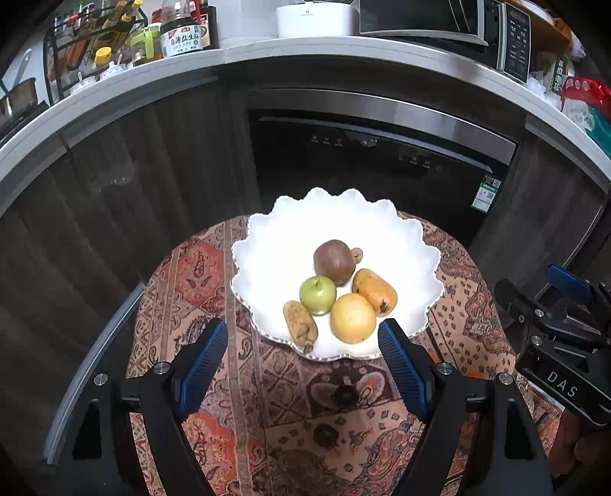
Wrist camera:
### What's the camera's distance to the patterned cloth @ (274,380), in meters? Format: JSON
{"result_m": 0.257}

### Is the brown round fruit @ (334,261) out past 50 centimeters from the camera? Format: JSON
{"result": false}

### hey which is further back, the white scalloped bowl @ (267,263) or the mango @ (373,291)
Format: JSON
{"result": "white scalloped bowl"}

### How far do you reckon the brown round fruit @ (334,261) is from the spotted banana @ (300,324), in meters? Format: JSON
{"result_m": 0.106}

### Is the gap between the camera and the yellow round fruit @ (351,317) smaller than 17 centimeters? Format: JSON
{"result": false}

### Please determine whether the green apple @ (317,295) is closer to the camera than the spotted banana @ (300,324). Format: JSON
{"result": false}

